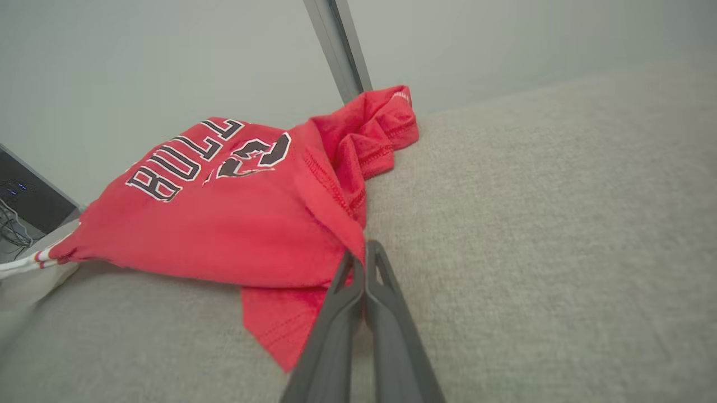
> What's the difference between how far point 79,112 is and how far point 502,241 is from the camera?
539 mm
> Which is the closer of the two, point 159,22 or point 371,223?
Point 371,223
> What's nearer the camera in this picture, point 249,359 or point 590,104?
Point 249,359
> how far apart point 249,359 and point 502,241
131 mm
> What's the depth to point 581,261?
110 mm
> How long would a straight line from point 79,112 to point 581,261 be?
1006 mm
